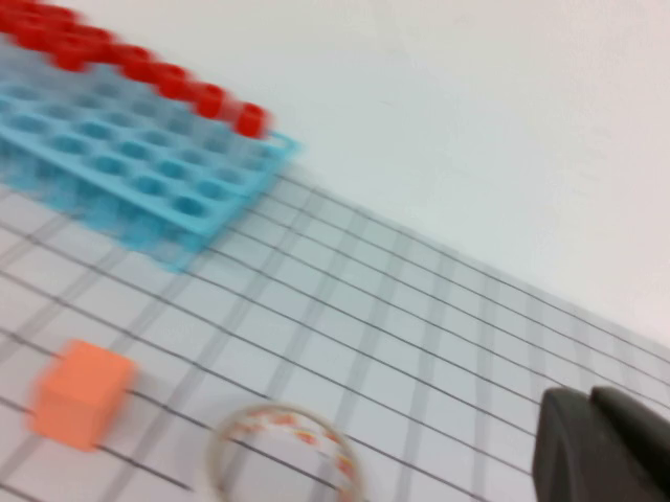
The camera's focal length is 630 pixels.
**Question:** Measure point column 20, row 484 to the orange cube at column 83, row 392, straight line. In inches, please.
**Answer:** 2.0

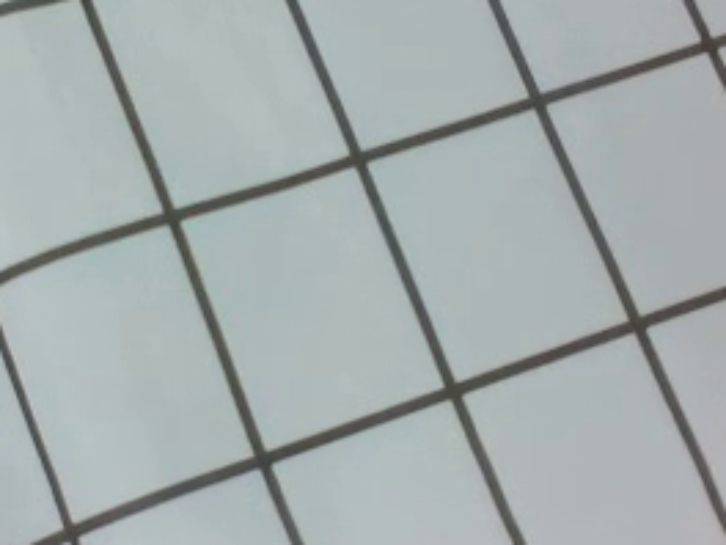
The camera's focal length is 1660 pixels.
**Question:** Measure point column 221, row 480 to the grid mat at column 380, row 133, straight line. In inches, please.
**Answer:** 3.1

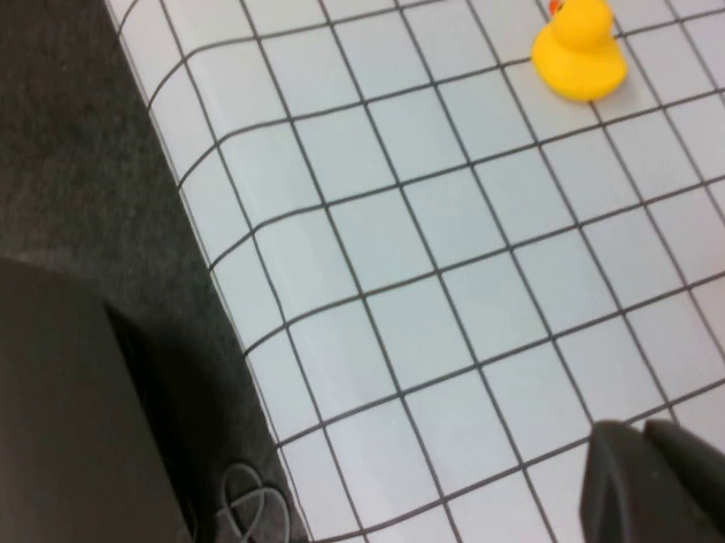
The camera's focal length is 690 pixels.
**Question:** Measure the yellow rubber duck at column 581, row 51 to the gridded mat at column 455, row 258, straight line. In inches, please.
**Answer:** 5.2

